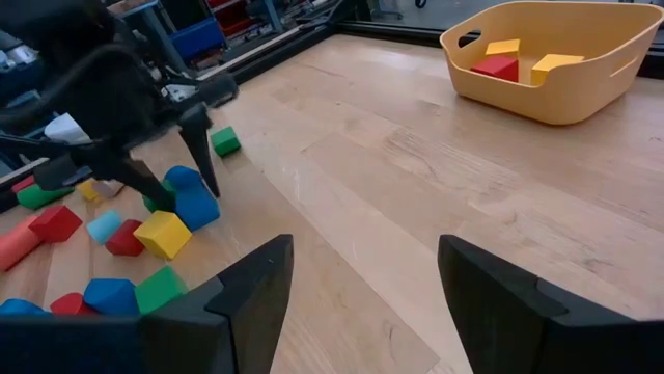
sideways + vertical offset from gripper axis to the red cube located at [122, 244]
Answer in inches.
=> The alignment correction needed for the red cube located at [122, 244] in the tool frame is 8.2 inches to the left and 4.1 inches down.
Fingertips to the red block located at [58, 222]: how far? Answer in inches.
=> Something like 16.6 inches.
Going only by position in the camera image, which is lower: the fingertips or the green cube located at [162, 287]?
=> The green cube located at [162, 287] is lower in the camera image.
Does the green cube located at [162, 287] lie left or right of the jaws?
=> I'm going with left.
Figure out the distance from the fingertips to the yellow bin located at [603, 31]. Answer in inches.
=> About 12.6 inches.
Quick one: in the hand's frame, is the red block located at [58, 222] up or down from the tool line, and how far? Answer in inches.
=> The TCP, moving up or down in the gripper's own frame to center on the red block located at [58, 222], needs to go 4.5 inches down.
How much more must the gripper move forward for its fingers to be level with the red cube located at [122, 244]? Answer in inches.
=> The red cube located at [122, 244] is 7.1 inches ahead.
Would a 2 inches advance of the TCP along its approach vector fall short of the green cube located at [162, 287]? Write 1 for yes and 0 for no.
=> 1
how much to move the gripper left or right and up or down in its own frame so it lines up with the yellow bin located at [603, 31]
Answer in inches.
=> To center the yellow bin located at [603, 31] on the tool axis, the gripper moves 8.6 inches to the right and 3.2 inches up.
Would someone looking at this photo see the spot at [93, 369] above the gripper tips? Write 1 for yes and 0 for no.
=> 0.
